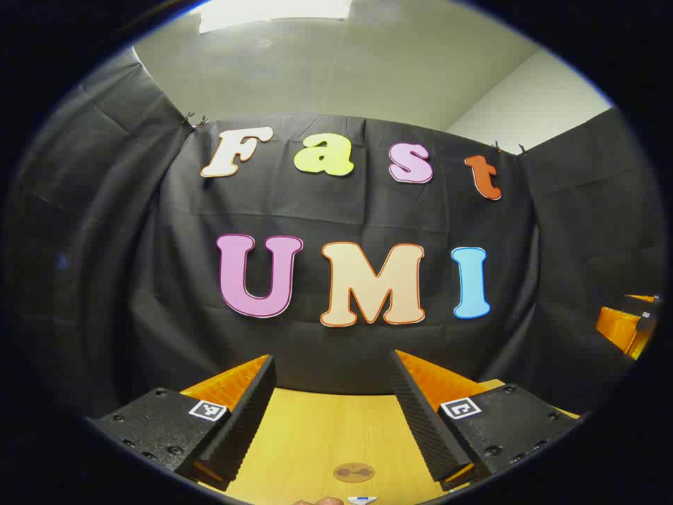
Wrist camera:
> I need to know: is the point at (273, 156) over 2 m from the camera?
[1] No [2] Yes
1
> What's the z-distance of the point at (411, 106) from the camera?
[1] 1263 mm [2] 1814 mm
2
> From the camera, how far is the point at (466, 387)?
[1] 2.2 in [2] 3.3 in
2
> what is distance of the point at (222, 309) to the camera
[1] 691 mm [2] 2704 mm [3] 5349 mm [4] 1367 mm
1
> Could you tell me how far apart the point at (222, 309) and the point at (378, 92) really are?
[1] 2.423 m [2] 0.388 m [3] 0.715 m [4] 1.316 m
1
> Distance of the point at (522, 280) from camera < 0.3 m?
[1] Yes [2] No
2
